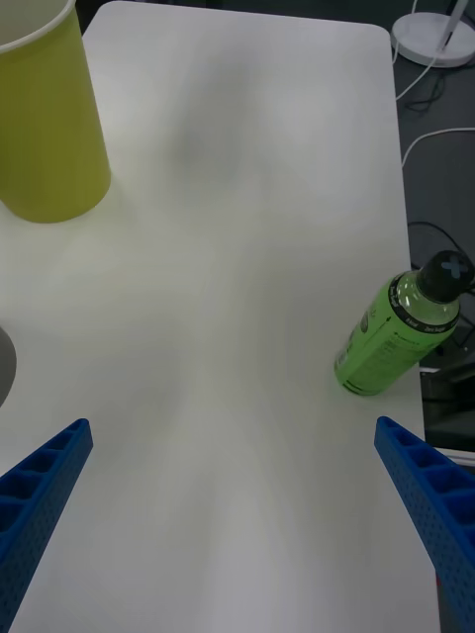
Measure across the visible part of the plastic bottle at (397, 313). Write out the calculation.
Physical span ~ 6.2 cm
Edges: (379, 292), (430, 351)
Apparent span = sqrt((430 - 379)**2 + (351 - 292)**2) = 78 px
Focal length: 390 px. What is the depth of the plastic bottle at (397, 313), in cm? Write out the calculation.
Depth = focal length * physical span / apparent span = 390 * 6.2 / 78 = 31.0 cm
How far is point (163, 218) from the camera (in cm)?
54.5
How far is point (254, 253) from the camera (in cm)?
51.9
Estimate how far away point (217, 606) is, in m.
0.339
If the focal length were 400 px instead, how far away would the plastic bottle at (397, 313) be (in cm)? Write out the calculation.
Depth = focal length * physical span / apparent span = 400 * 6.2 / 78 = 31.8 cm
